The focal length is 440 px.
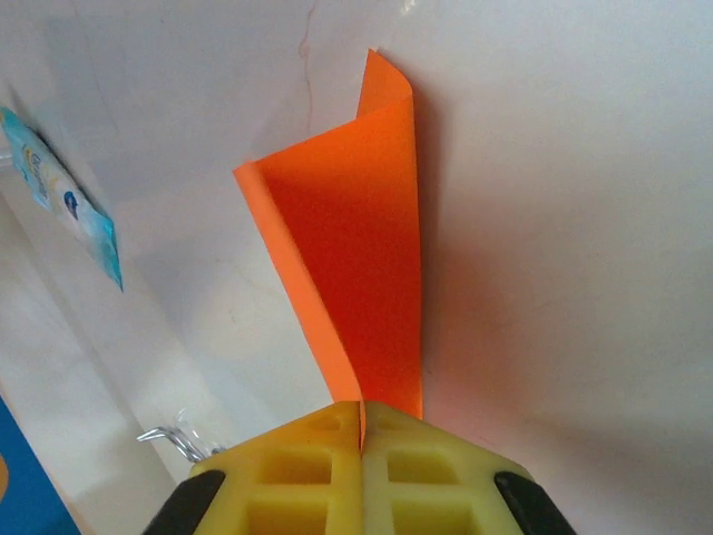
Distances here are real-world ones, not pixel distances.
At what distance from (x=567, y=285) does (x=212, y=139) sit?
136mm

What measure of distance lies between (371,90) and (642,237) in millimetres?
66

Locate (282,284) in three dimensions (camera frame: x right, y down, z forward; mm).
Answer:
(-29, 7, 174)

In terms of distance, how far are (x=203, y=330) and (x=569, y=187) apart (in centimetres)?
23.6

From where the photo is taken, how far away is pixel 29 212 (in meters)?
0.585

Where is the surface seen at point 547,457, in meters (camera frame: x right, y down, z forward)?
(0.051, 0.050, 0.114)

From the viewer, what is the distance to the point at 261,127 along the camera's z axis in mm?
143

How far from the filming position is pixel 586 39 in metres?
0.071

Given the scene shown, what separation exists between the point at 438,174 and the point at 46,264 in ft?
2.547

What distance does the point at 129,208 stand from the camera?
0.892 feet

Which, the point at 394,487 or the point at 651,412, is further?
the point at 651,412

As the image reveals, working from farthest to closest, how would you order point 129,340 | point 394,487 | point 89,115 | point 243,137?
1. point 129,340
2. point 89,115
3. point 243,137
4. point 394,487

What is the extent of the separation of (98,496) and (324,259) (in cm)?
74.3

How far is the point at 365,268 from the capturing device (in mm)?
94

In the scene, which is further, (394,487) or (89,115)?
(89,115)

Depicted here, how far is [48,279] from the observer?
71.0 cm

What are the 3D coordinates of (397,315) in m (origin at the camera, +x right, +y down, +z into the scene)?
(0.010, 0.012, 0.105)

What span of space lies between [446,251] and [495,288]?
0.049 feet

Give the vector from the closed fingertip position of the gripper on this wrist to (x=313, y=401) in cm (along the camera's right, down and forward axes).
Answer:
(-2.0, 2.8, 10.6)

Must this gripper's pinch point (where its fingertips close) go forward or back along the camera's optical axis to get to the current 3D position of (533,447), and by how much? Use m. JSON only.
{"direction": "forward", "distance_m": 0.023}

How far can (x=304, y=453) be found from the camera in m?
0.072

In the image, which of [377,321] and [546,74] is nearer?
[546,74]

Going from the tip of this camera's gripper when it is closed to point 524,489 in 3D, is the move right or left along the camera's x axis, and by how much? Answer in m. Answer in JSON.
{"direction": "right", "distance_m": 0.022}

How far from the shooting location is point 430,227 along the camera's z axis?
11.0cm

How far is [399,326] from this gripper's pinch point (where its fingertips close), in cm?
2.5

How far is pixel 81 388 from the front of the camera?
680mm

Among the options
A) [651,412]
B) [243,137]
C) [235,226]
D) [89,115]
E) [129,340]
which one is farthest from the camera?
[129,340]
